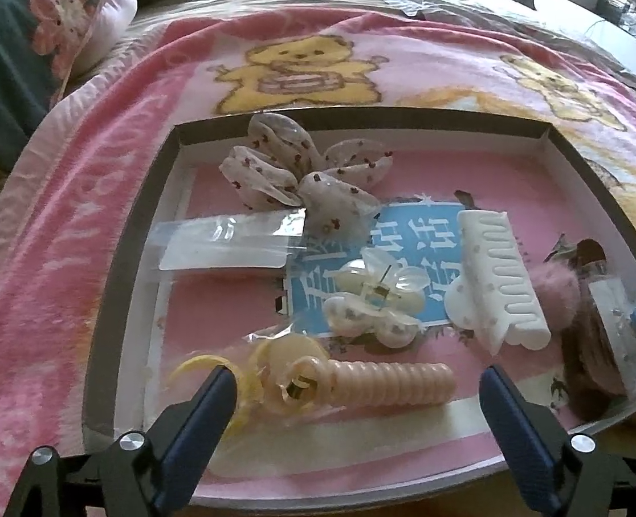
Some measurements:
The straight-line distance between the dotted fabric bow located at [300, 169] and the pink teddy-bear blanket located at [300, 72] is 20.6 centimeters.
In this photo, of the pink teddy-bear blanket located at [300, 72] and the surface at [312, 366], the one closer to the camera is the surface at [312, 366].
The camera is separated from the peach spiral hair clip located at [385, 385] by 12.5 centimeters.
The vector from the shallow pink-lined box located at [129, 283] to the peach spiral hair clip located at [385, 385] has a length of 13.0 centimeters.
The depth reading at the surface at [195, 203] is 22.0 centimeters.
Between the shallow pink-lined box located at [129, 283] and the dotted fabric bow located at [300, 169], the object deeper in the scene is the dotted fabric bow.
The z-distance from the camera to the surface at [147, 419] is 13.7 centimeters.
